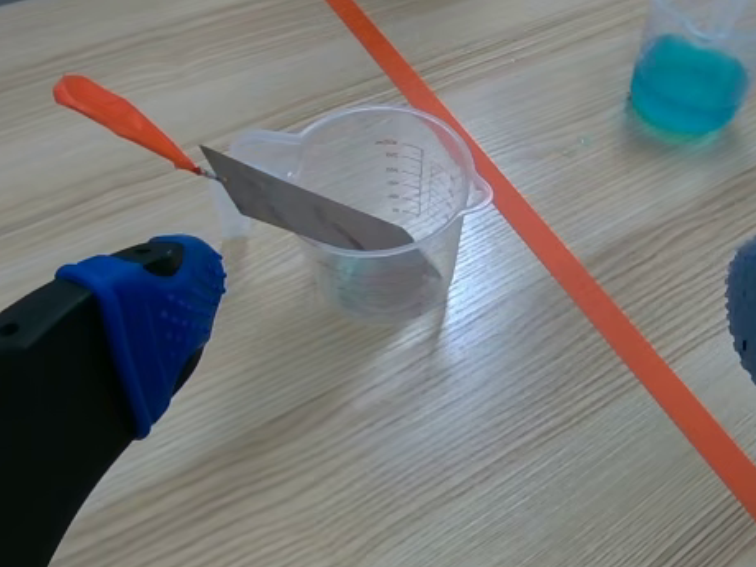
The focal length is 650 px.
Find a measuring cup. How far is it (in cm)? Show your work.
Position in the image: (687, 79)
Edges: (649, 4), (755, 80)
Size in the image = √((755 - 649)² + (80 - 4)²) = 130 px
Physical size ≈ 8.5 cm
Distance = focal length × physical size / size in the image = 650 × 8.5 / 130 = 42.5 cm
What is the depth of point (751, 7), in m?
0.437
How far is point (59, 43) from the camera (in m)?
0.467
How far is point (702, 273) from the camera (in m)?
0.389
